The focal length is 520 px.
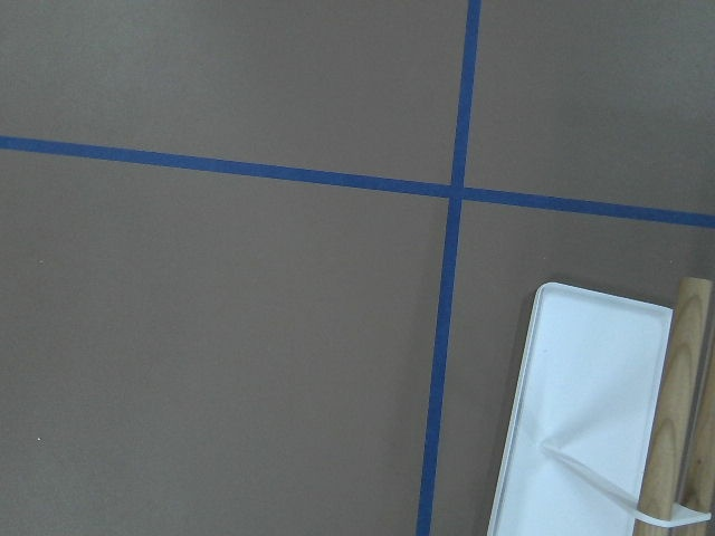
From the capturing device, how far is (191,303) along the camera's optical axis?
1.279 ft

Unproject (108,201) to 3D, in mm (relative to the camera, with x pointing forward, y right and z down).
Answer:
(396, -190, -53)

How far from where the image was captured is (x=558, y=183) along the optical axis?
398 millimetres

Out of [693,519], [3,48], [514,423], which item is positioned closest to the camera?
[693,519]

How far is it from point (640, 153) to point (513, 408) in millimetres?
218

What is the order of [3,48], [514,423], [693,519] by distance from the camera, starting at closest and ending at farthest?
[693,519], [514,423], [3,48]

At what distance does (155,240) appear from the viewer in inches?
15.50

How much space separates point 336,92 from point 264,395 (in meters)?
0.238

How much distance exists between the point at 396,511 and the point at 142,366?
0.705ft

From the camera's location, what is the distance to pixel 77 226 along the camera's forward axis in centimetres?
39.4

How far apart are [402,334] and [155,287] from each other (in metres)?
0.189

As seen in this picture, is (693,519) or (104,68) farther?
(104,68)

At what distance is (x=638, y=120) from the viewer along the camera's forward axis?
1.319 feet

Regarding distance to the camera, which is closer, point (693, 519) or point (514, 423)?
point (693, 519)

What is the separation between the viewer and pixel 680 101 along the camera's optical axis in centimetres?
40.3

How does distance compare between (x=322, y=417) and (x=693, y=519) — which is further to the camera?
(x=322, y=417)

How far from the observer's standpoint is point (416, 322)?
389 mm

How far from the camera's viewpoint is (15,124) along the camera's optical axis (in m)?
0.401

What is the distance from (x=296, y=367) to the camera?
0.386m

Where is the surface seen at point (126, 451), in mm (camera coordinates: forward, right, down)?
(381, -170, 133)

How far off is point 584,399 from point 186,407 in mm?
293

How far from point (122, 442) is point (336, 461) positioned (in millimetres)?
158

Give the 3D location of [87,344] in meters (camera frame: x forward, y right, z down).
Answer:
(0.387, -0.202, 0.055)
